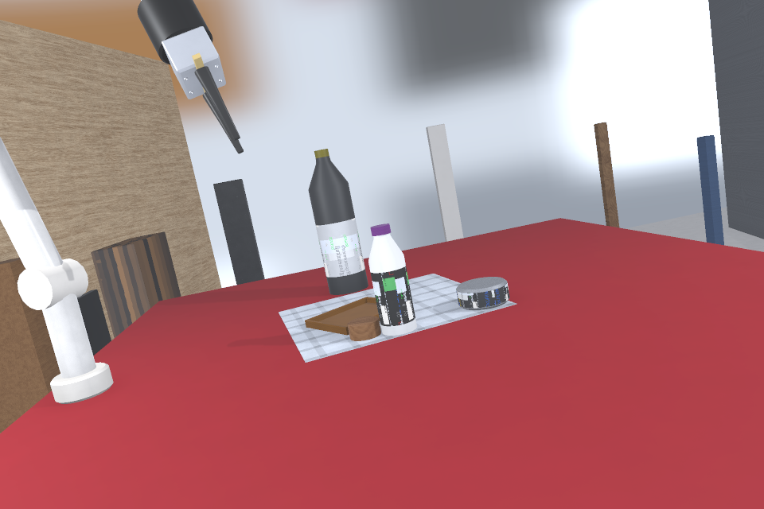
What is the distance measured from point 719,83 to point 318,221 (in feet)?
15.973

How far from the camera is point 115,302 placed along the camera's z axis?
264.1cm

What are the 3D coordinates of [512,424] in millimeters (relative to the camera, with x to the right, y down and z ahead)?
(122, 160, 530)

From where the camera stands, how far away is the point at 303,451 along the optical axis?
55.4cm

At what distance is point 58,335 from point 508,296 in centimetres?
69.1

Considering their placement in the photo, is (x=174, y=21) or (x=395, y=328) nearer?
(x=174, y=21)

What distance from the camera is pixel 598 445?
468 millimetres

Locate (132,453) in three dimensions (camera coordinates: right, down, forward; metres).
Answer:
(-0.275, 0.220, 0.623)

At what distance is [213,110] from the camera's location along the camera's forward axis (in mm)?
746

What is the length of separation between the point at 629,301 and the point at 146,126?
16.763 feet

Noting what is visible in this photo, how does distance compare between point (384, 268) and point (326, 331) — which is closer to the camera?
point (384, 268)

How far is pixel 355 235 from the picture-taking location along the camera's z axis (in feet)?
3.994

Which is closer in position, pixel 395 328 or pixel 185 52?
pixel 185 52

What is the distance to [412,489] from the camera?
1.496ft

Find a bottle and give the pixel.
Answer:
[337,227]

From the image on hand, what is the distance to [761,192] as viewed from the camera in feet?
14.252

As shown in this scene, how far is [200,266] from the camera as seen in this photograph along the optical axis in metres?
5.666

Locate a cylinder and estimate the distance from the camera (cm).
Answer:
(364, 328), 86.3 cm

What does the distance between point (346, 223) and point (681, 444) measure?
0.842 m
